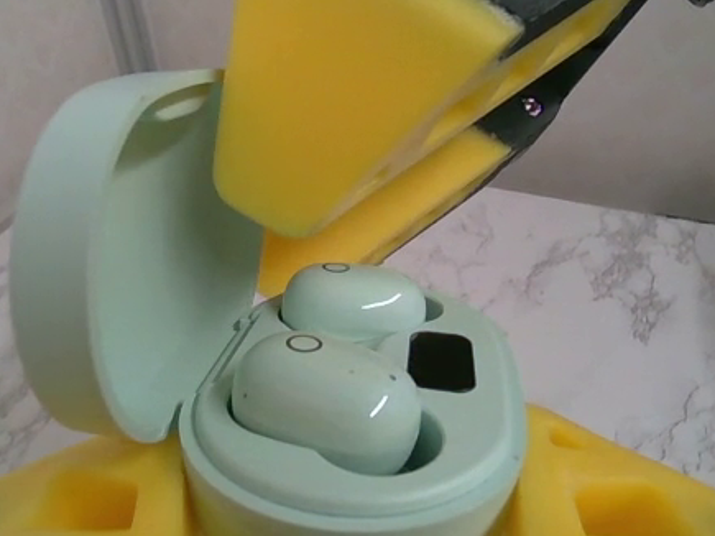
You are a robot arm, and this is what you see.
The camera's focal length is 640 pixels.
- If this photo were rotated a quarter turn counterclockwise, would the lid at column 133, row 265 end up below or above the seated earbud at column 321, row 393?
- below
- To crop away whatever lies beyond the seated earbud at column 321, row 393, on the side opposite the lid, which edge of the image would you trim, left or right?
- right
